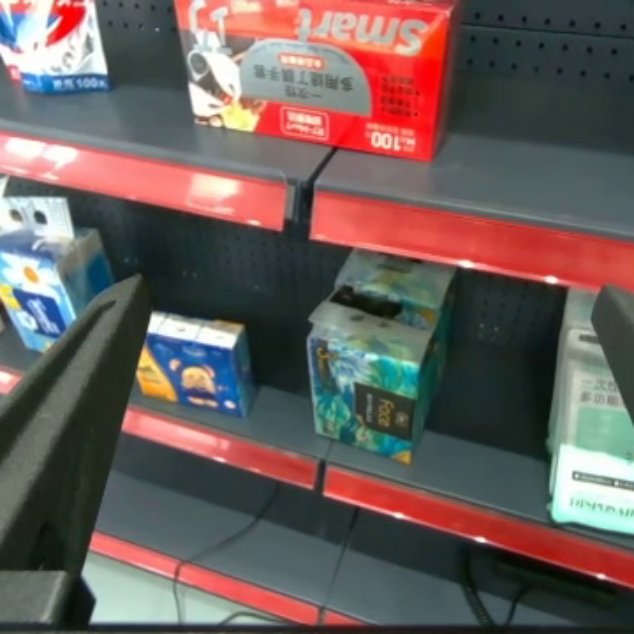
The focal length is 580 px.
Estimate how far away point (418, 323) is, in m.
0.640
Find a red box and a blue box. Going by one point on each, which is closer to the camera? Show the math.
Red box: at (323, 71), depth ≈ 47.7 cm
Blue box: at (48, 272), depth ≈ 71.5 cm
Comparison: 47.7 < 71.5
Closer to the camera: red box
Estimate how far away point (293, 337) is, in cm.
87.3
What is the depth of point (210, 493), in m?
1.037
